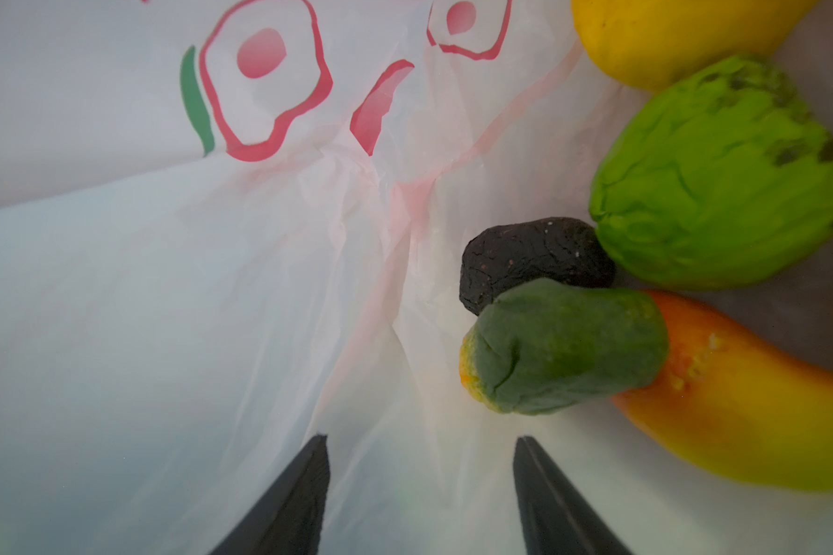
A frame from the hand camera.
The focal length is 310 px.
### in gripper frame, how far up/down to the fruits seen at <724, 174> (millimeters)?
72 up

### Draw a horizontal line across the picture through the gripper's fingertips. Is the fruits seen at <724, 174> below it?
no

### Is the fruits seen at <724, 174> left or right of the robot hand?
right

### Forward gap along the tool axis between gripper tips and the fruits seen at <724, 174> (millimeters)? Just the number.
30

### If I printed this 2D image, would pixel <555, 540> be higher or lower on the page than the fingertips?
lower

